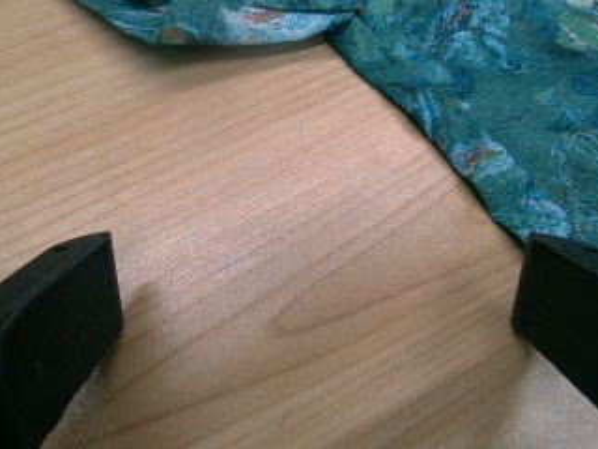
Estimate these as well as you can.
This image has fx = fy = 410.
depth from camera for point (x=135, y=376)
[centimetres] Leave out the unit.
9.0
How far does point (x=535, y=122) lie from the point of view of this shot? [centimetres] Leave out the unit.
12.3
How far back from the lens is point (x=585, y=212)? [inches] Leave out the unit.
4.5
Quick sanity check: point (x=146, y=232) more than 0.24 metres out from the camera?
nope
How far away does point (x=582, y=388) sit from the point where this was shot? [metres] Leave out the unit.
0.074
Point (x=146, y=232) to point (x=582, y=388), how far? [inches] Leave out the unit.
3.9
